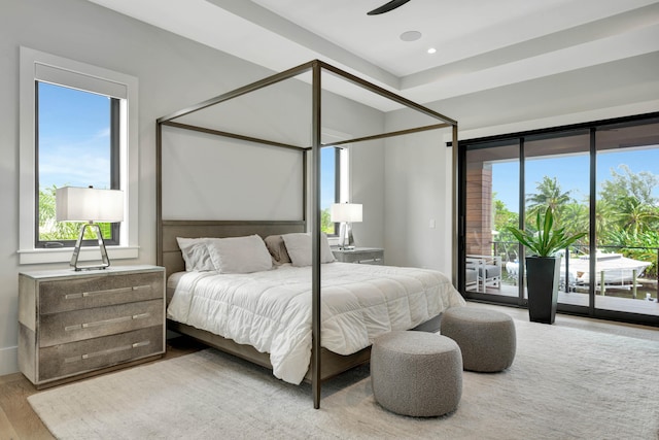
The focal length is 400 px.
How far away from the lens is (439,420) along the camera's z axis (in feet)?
6.95

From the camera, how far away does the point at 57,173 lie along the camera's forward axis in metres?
3.13

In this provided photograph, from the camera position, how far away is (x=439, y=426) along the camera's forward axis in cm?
206

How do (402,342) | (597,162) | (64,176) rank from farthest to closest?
(597,162) > (64,176) > (402,342)

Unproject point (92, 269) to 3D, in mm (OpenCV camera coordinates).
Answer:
(-1714, 357, 2906)

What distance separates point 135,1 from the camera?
313cm

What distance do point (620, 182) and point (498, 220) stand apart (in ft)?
4.38

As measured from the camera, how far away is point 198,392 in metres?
2.48

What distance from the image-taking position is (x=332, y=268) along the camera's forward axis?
3.83m

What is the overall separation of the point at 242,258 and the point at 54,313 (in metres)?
1.41

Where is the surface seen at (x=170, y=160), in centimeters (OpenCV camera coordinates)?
(-146, -55, 369)

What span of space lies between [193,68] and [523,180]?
399 cm

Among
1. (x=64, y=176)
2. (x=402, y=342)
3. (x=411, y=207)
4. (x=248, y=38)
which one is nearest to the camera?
(x=402, y=342)

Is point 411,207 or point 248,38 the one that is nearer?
point 248,38

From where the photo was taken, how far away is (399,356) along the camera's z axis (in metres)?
2.19

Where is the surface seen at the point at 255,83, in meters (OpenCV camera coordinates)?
(-0.47, -0.87, 2.57)

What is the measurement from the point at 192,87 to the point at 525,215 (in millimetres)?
4080

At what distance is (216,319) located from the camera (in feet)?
9.32

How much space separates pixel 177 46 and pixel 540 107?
13.3 ft

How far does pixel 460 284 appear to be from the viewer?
5.50m

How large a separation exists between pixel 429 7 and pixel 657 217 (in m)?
3.18

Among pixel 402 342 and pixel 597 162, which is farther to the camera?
pixel 597 162

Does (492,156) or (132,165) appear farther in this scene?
(492,156)
